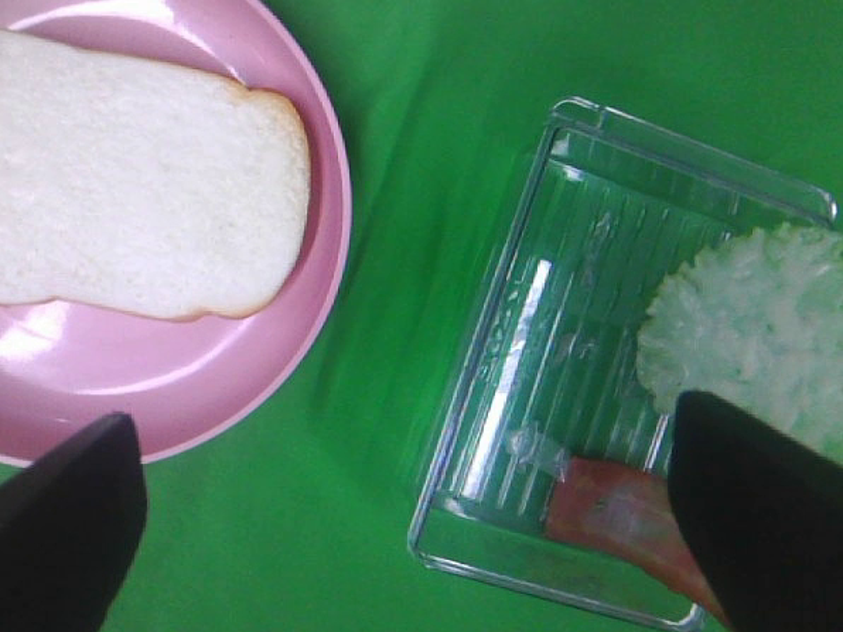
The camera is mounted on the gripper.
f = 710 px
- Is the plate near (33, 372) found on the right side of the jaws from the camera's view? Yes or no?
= no
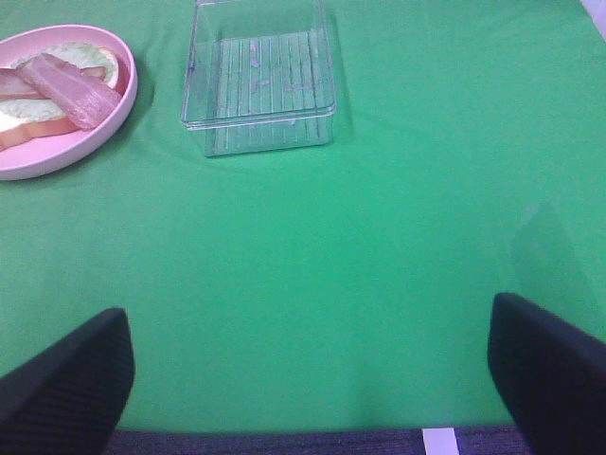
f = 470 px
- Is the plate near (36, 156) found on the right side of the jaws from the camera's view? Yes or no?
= no
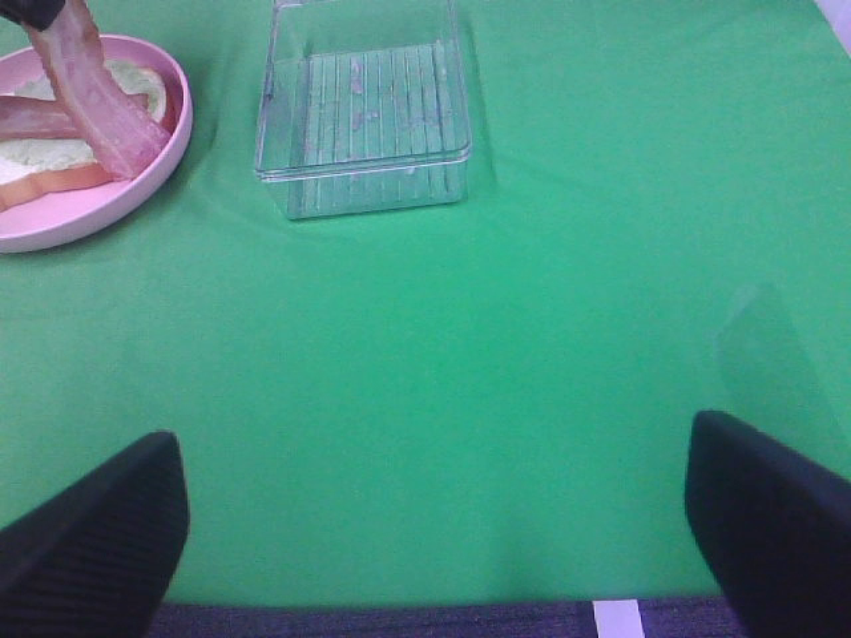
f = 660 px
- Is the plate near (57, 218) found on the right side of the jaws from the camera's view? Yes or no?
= no
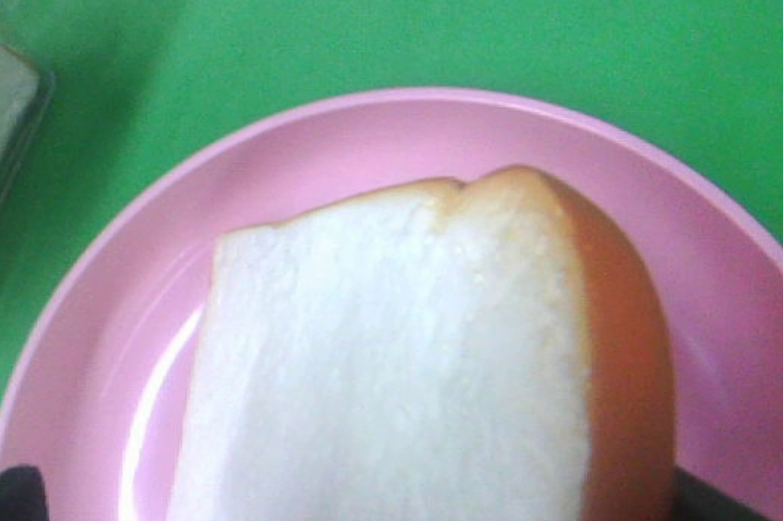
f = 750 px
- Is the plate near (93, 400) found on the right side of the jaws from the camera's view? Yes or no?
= no
